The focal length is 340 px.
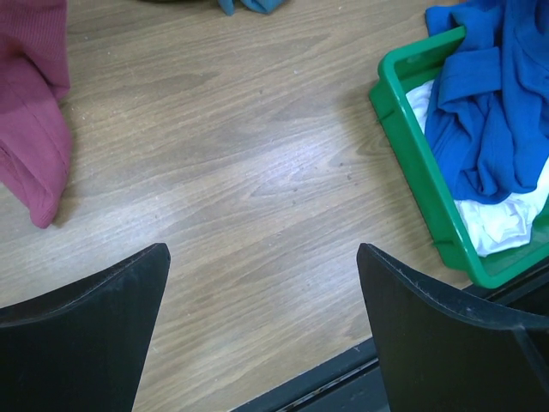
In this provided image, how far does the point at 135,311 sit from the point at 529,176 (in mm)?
423

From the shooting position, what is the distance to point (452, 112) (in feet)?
1.158

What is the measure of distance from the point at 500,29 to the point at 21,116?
457mm

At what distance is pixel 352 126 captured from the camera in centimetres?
37.0

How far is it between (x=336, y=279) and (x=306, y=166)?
0.400 feet

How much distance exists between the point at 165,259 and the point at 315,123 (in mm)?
261

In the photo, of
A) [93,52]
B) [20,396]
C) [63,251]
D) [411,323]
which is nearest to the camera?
[20,396]

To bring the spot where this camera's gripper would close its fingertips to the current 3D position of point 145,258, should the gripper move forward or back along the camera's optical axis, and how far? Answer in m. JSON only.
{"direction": "back", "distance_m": 0.024}

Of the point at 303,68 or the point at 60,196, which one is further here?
the point at 303,68

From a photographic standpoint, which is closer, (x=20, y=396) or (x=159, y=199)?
(x=20, y=396)

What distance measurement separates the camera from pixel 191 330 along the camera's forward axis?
0.317 meters

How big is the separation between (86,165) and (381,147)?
303 mm

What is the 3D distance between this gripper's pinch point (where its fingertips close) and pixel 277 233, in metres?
0.193

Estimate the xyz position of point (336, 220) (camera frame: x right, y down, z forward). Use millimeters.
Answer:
(64, 11, 357)

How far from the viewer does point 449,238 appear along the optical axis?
0.346 metres

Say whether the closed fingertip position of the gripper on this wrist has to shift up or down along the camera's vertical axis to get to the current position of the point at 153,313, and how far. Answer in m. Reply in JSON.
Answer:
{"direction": "down", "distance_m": 0.022}

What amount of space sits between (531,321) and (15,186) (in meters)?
0.365

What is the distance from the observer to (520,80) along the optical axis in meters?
0.346

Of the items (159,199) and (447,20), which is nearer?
(159,199)

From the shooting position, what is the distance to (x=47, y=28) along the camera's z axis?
221mm

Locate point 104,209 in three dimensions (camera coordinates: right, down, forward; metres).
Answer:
(-0.160, 0.000, 0.311)

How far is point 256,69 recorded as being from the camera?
35.4 centimetres

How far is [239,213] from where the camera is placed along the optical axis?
336 millimetres

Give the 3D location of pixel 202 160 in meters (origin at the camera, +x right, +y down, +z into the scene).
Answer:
(-0.073, -0.050, 0.334)

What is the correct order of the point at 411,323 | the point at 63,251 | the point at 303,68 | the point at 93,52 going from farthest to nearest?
the point at 303,68
the point at 93,52
the point at 63,251
the point at 411,323

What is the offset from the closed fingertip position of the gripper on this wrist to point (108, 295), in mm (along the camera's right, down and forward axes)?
(-43, 6, -52)

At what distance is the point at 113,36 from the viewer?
12.86 inches
